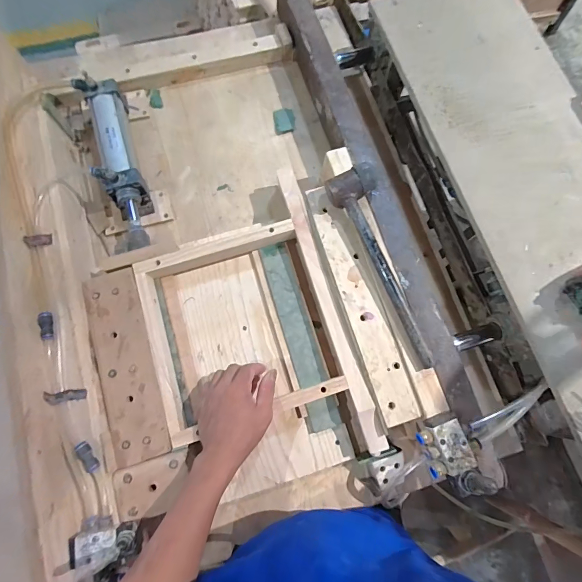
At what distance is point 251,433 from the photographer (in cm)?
46.9

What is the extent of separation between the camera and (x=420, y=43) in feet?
2.000

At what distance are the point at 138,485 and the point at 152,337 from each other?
20.3 centimetres

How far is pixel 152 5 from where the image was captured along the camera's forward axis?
1.569m

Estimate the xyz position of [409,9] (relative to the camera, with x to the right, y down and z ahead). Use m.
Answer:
(0.208, -0.497, 0.624)

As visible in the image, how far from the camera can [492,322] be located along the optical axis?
59.3cm

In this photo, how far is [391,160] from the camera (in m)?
0.701

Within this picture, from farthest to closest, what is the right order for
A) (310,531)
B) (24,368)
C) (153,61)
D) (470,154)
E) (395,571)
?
(153,61)
(470,154)
(24,368)
(310,531)
(395,571)

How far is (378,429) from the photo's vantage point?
1.717 ft

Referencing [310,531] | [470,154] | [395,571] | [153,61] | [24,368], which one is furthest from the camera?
[153,61]

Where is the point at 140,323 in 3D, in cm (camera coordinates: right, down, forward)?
(-23.1, 5.0, 54.3)

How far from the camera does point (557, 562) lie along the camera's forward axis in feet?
3.355

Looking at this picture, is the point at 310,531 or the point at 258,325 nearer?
the point at 310,531

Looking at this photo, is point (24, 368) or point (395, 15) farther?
point (395, 15)

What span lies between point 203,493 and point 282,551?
11.1 cm

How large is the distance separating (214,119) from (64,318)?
0.466 metres

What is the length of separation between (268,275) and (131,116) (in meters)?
0.417

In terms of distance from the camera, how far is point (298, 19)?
666 millimetres

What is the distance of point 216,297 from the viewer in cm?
61.2

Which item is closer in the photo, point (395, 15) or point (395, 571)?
point (395, 571)

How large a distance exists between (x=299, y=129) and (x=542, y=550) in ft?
4.479

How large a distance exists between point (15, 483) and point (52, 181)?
448mm

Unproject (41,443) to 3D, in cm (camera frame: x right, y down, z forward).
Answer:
(-32.0, 19.5, 45.2)
